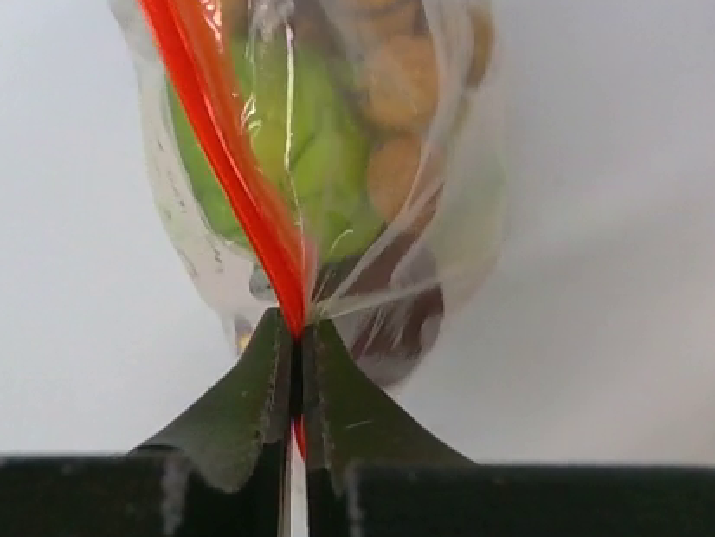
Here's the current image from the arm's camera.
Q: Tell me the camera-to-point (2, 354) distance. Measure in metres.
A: Seen from the camera, point (2, 354) lies at a depth of 0.354 meters.
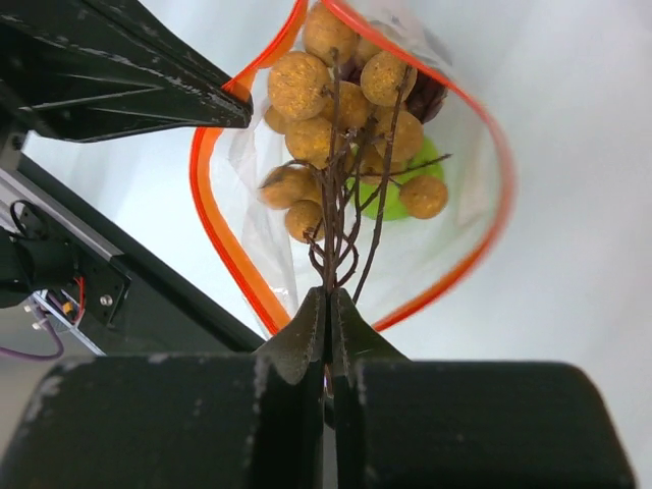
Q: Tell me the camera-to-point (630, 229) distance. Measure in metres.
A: Seen from the camera, point (630, 229) lies at a depth of 0.323 meters.
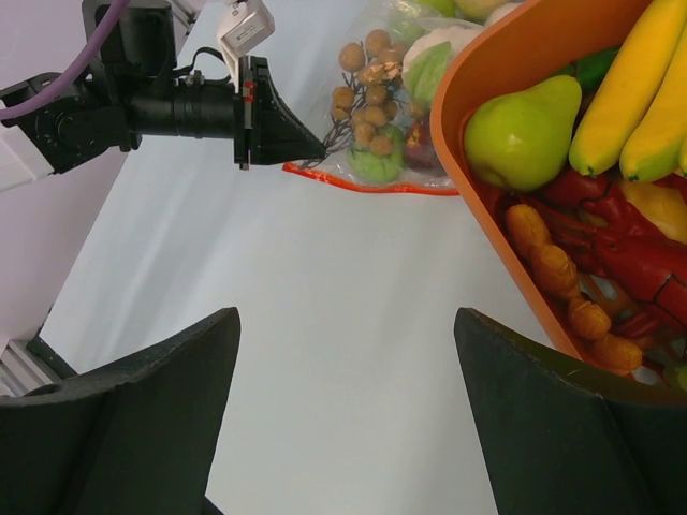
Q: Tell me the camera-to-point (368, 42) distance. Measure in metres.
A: Seen from the camera, point (368, 42) lies at a depth of 0.441 meters.
